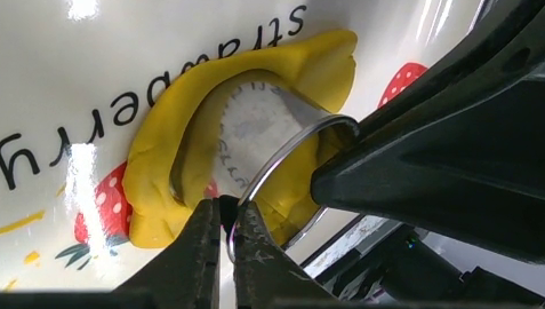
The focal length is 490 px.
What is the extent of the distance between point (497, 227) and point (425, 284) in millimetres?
321

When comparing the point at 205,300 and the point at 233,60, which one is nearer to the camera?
the point at 205,300

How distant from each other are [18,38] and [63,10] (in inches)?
0.43

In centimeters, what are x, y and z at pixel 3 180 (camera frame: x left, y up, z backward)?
(6.6, -0.6, -11.5)

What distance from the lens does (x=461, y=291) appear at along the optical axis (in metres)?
0.457

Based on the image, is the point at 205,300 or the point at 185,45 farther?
the point at 185,45

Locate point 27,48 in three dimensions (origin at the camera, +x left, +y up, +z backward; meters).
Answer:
(0.052, 0.022, -0.099)

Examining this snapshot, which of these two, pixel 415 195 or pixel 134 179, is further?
pixel 415 195

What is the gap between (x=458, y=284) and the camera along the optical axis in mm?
463

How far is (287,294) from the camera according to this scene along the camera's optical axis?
80mm

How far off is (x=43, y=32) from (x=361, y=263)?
401 mm

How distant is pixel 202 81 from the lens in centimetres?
14.6

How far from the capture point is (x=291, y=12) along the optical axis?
16.1 centimetres

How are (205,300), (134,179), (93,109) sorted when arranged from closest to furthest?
(205,300) < (93,109) < (134,179)

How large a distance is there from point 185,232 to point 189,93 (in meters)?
0.050

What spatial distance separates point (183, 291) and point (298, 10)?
0.371ft

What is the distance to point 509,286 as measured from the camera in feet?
1.450

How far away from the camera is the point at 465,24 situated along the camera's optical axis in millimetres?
289

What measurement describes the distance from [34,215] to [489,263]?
426mm

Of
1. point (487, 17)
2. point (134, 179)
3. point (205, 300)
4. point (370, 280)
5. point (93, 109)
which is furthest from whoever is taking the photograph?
point (370, 280)

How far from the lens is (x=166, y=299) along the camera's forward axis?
7.4 cm

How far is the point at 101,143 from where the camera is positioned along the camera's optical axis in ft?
0.434

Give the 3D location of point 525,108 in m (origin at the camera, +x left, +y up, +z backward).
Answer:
(-0.074, 0.014, -0.150)
